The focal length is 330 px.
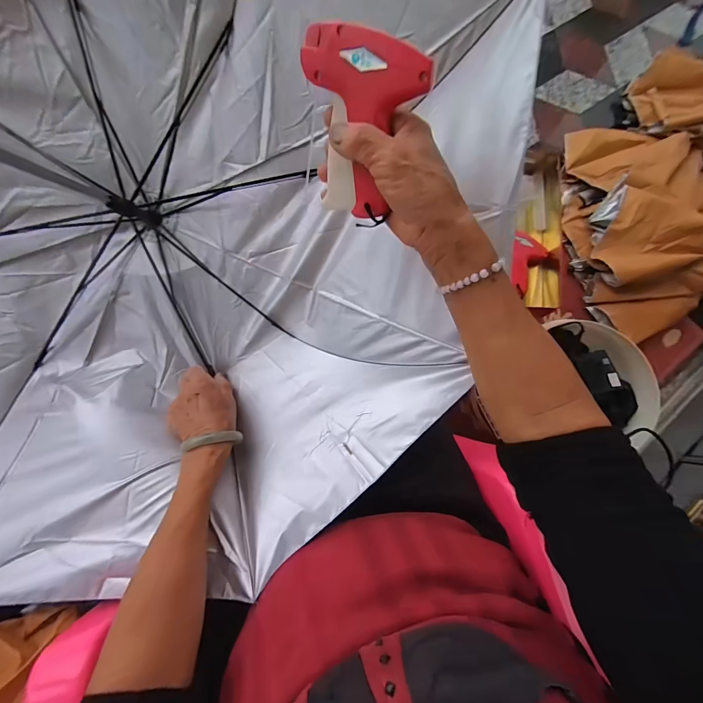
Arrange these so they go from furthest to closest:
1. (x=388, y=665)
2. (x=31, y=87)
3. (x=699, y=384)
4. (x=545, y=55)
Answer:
(x=545, y=55) → (x=699, y=384) → (x=31, y=87) → (x=388, y=665)

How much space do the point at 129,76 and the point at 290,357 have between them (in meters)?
0.385

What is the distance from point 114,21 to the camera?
372 millimetres

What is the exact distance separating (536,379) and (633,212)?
0.863 meters

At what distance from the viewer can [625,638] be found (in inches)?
9.44

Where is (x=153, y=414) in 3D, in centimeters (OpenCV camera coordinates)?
(-25.9, 8.3, 43.2)

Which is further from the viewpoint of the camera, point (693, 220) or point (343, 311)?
point (693, 220)

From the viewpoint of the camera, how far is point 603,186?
34.31 inches

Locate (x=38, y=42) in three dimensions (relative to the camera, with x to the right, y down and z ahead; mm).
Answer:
(-353, -348, 372)

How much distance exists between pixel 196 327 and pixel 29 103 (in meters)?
0.315

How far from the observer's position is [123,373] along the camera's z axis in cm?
43.4

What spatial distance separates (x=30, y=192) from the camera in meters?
0.406

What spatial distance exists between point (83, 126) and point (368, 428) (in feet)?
1.668

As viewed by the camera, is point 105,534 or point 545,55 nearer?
point 105,534

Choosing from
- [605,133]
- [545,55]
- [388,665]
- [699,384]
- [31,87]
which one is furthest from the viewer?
[545,55]

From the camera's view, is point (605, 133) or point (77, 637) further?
point (605, 133)

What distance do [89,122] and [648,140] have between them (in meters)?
1.255

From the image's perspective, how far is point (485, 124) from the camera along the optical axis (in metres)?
0.312

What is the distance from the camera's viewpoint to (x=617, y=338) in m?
0.632

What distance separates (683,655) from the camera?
0.215m

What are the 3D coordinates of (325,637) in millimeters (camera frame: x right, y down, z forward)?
(-20, 218, 252)

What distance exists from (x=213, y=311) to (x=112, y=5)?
349 mm

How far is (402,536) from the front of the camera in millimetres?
314
